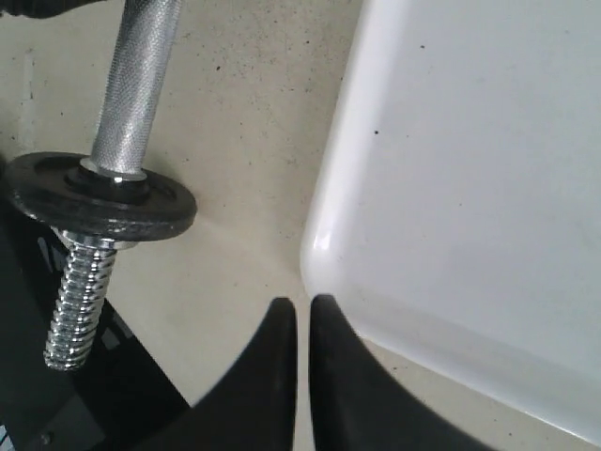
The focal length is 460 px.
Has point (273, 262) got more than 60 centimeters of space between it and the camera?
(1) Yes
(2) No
2
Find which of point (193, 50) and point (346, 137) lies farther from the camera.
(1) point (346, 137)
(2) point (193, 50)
2
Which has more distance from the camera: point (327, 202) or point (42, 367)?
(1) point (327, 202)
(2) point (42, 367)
2
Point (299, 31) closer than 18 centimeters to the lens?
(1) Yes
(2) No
2
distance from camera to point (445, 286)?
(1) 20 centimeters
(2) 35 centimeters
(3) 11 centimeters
1
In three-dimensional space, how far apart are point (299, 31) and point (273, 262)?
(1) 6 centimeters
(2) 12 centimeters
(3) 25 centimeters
2
